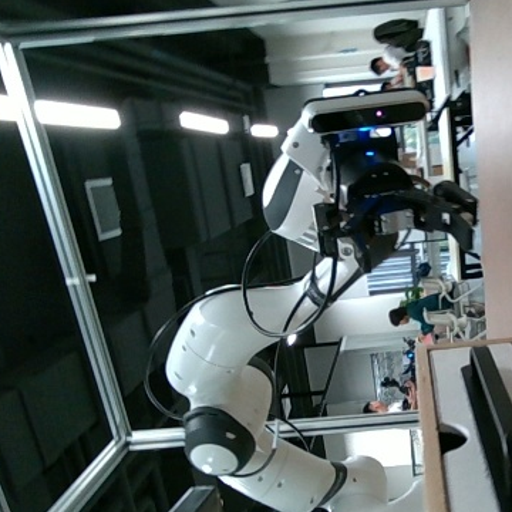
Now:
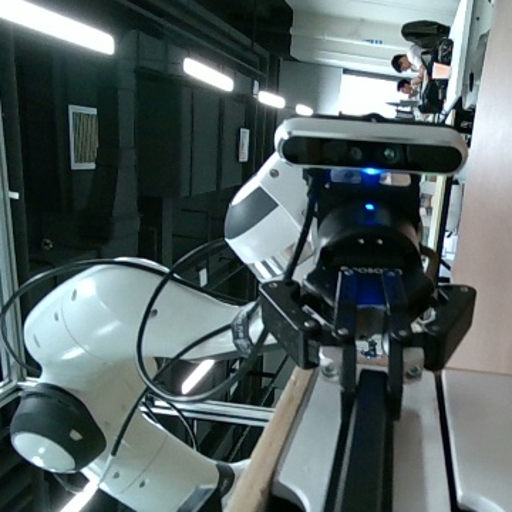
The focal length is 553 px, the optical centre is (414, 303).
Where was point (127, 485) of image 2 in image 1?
[268, 487]
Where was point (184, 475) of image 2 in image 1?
[309, 475]
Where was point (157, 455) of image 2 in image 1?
[286, 458]
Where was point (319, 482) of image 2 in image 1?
[467, 418]
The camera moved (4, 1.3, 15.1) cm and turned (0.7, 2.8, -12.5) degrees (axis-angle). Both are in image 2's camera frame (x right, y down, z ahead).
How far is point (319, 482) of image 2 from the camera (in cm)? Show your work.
In image 1: (467, 418)
Lens distortion: small
Without the rotation = (467, 418) rotated by (-0.7, -2.8, 12.5) degrees = (413, 431)
Shift in x = 413 - 319 = 94 px
Pixels from centre = 413 - 414 = -1 px
Depth = (focal length · move right - pixels from centre · move ahead) / shift = (553 · 4 - (-1) · 15.1) / 94 = (2212 - (-15.1)) / 94 = 2227.1 / 94 = 23.7 cm
